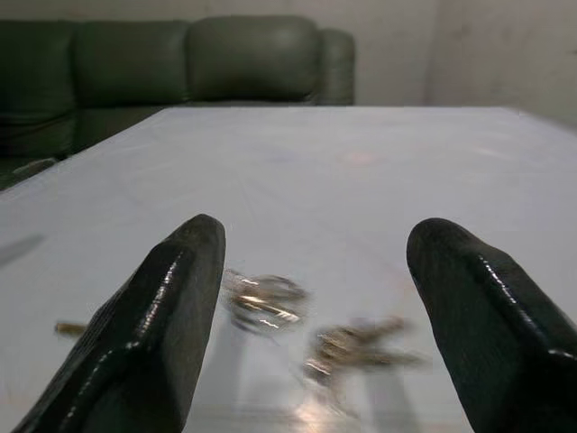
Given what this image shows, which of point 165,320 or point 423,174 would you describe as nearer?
point 165,320

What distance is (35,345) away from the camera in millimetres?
192

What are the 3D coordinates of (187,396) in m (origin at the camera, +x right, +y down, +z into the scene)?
(-0.019, 0.036, 0.072)

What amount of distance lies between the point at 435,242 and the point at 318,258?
0.587ft

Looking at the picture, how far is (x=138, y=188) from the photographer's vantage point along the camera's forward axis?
392 millimetres

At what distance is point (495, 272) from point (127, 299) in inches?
2.60

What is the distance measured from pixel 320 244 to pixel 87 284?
161 millimetres

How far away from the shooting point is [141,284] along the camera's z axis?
0.066 metres

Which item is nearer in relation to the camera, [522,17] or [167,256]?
[167,256]

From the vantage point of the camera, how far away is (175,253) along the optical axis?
0.241 ft

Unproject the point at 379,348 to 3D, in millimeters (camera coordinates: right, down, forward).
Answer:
(48, 69, 188)

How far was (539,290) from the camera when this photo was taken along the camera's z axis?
0.215 ft

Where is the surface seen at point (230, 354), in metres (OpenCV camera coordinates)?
(-0.027, 0.071, 0.186)

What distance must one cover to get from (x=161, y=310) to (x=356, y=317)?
16.4 centimetres

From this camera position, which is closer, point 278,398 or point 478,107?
point 278,398

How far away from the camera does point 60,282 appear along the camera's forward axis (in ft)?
0.787

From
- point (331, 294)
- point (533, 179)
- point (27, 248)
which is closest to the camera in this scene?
point (331, 294)

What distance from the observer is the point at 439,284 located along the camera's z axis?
8.5cm

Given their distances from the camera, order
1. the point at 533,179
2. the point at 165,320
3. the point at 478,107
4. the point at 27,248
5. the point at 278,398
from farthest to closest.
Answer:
the point at 478,107 → the point at 533,179 → the point at 27,248 → the point at 278,398 → the point at 165,320

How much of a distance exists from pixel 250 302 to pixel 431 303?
0.472 ft

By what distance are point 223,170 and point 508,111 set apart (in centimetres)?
67.1

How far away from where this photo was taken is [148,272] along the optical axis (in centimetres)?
6.8

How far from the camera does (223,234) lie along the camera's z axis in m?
0.105
